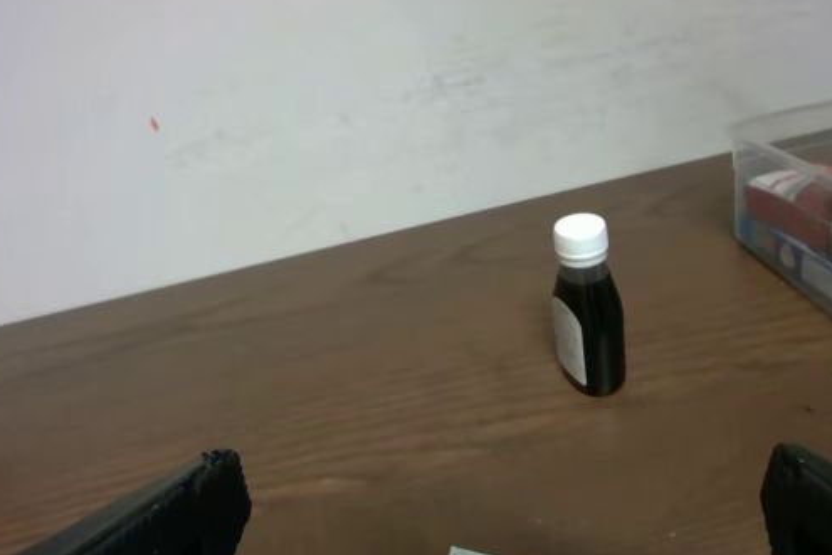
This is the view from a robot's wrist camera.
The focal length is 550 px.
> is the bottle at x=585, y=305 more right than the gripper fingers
Yep.
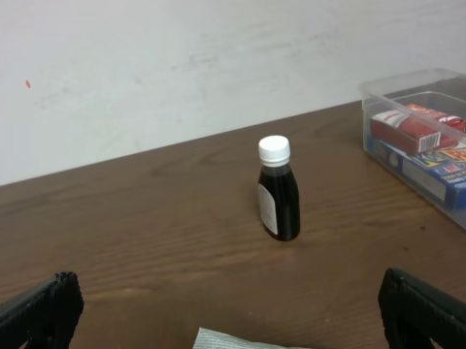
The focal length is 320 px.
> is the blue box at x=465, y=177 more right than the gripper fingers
Yep.
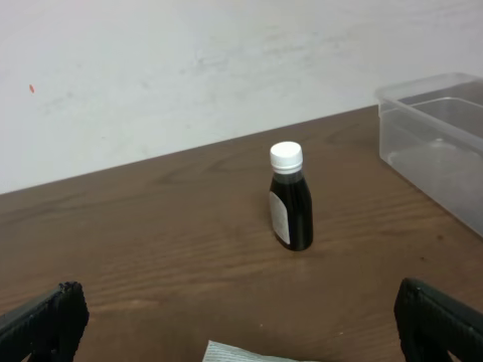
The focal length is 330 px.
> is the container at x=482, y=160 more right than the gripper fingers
Yep.
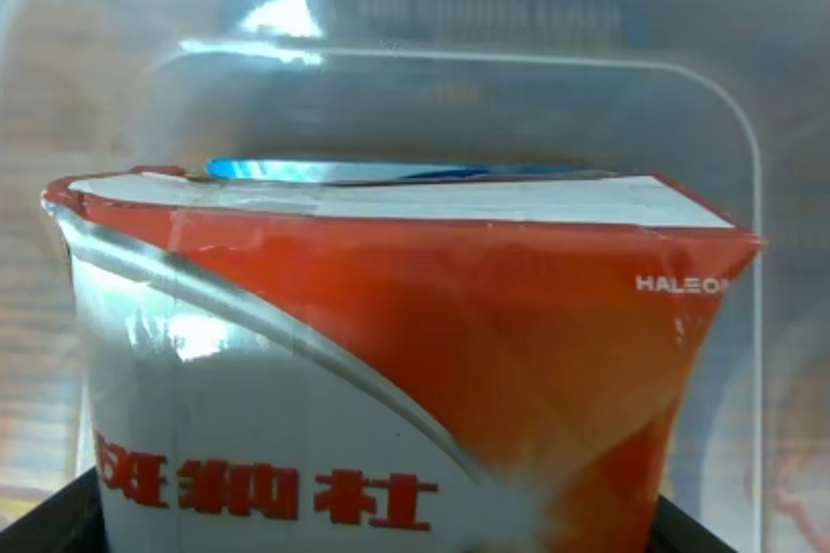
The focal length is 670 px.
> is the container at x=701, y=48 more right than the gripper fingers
Yep.
